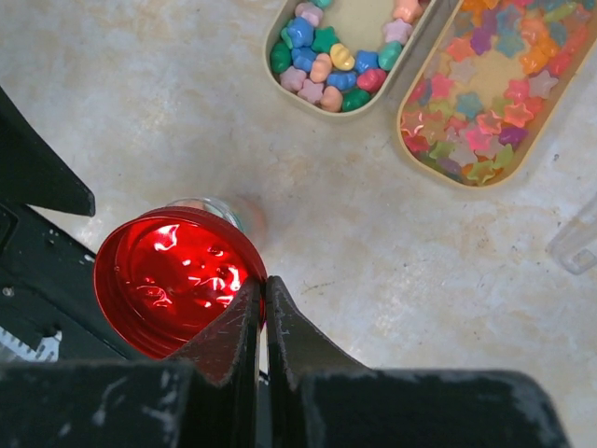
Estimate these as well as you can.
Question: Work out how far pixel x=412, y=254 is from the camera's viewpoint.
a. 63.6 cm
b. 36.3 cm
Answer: b. 36.3 cm

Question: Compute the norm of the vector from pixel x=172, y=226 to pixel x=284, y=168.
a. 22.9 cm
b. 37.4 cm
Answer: a. 22.9 cm

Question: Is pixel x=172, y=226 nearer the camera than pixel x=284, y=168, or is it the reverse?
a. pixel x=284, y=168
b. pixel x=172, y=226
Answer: b. pixel x=172, y=226

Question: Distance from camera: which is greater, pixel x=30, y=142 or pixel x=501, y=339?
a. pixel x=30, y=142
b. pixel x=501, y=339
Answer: b. pixel x=501, y=339

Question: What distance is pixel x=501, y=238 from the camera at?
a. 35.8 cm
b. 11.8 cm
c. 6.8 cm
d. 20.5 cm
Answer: a. 35.8 cm

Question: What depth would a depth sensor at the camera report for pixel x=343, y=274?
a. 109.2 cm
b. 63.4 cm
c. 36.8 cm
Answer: c. 36.8 cm

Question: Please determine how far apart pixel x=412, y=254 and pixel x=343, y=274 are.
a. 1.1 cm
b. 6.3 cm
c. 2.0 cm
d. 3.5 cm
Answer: b. 6.3 cm

